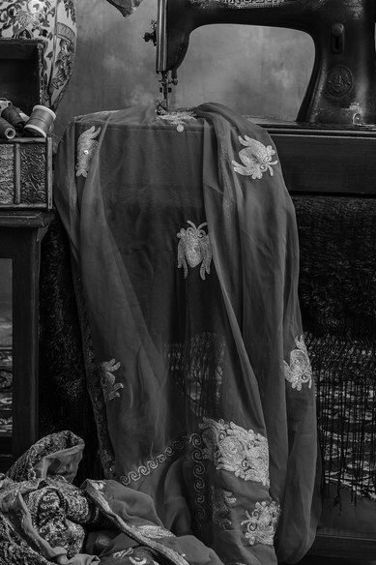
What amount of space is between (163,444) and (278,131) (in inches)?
28.2

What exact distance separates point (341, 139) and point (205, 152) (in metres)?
0.30

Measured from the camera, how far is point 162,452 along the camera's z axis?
94.2 inches

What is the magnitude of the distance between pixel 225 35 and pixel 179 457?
3.13m

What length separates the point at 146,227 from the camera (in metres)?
2.34

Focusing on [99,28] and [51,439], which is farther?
[99,28]

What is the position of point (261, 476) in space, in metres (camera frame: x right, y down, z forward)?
(0.15, 0.40, 2.34)

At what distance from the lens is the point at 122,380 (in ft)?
7.65

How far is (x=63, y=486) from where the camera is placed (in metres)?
2.15

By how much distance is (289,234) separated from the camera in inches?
91.5

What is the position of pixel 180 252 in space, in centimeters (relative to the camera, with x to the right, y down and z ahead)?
(-2, -6, 234)

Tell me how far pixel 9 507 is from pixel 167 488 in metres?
0.44

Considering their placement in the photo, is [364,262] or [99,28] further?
[99,28]

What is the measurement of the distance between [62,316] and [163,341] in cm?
22

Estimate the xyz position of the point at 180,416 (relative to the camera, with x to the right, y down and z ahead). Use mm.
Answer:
(-16, 286, 2410)

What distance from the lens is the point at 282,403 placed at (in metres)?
2.34

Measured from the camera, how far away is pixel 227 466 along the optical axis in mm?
2321

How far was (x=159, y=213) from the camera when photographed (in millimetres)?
2336

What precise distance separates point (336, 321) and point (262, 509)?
0.42 metres

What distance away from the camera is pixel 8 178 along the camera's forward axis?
221 centimetres
